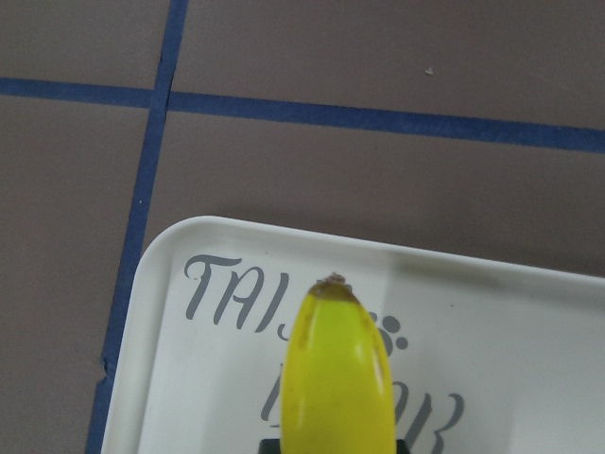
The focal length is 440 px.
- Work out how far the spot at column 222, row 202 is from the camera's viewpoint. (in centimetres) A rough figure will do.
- The camera is 21 centimetres from the spot at column 222, row 202.
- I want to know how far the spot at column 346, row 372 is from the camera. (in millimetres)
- It's 143 millimetres away.
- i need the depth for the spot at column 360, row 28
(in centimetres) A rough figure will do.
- 20 centimetres or so.
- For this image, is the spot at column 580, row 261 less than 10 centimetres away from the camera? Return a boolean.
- False
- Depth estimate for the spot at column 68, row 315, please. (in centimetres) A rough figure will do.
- I'd estimate 22 centimetres.
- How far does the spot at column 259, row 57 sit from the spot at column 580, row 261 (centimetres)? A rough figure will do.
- They're about 17 centimetres apart.
